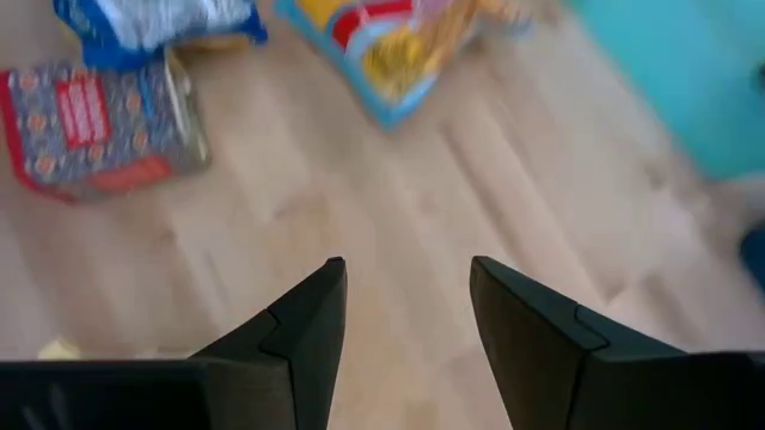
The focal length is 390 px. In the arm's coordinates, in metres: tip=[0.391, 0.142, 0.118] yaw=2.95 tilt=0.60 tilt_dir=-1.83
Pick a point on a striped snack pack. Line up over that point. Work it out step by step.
Striped snack pack: at (407, 42)
Spot straight below the gripper: (387, 292)
Error right in the picture ≈ 0.008 m
Error up in the picture ≈ 0.139 m
Picture right, in the arm's axes = (cos(yaw), sin(yaw)) = (cos(2.95), sin(2.95)) = (-0.982, 0.190)
Picture up, in the arm's axes = (-sin(yaw), cos(yaw)) = (-0.190, -0.982)
Move = error right * picture right + error up * picture up = 0.008 * (-0.982, 0.190) + 0.139 * (-0.190, -0.982) = (-0.034, -0.135) m
Goal = tip + move = (0.391, 0.142) + (-0.034, -0.135) = (0.357, 0.007) m
Length of the move = sqrt((-0.034)^2 + (-0.135)^2) = 0.139 m
Lined up before moving (within 0.02 m)? 0.139 >= 0.02, so no
